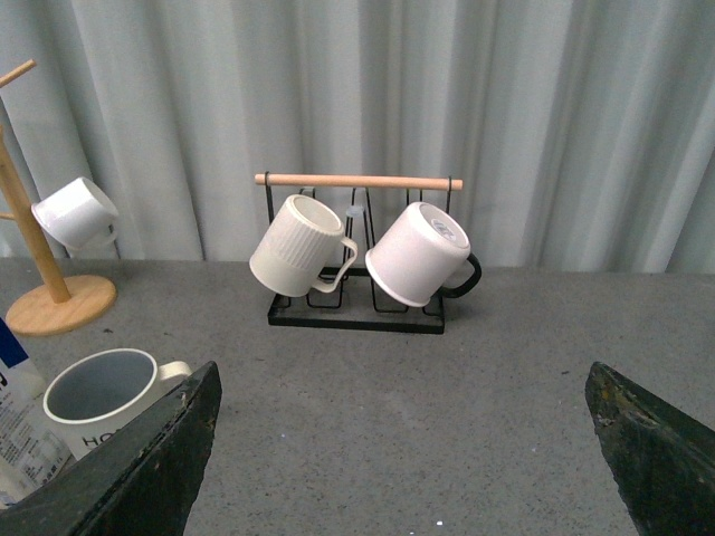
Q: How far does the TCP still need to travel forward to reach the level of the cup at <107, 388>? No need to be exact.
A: About 0.21m
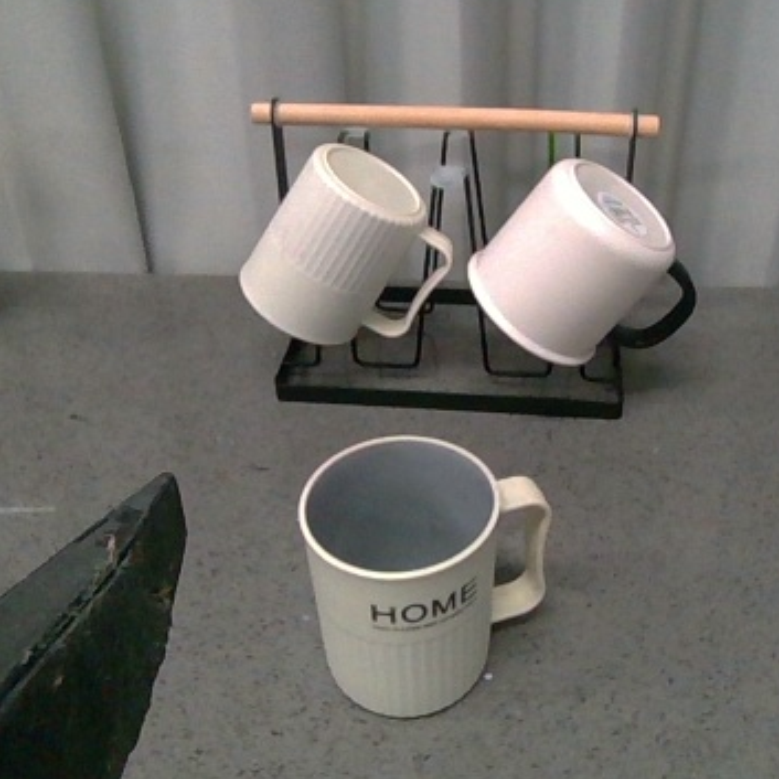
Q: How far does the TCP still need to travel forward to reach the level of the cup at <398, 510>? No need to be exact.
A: About 0.24m
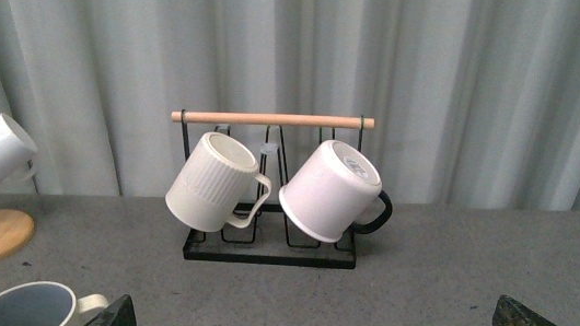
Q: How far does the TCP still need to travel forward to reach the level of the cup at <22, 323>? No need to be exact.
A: About 0.21m
